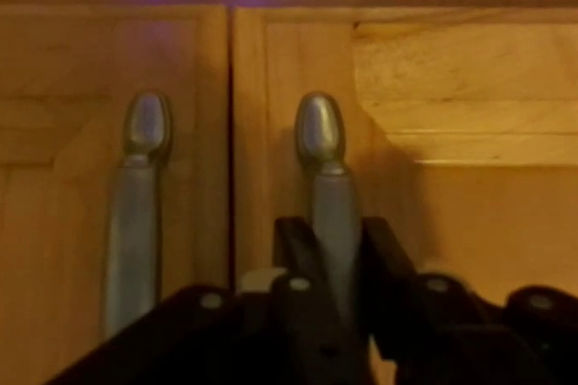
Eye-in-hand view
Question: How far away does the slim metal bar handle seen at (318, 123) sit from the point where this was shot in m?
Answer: 0.181 m.

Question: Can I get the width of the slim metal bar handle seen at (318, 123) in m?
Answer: 0.013 m.

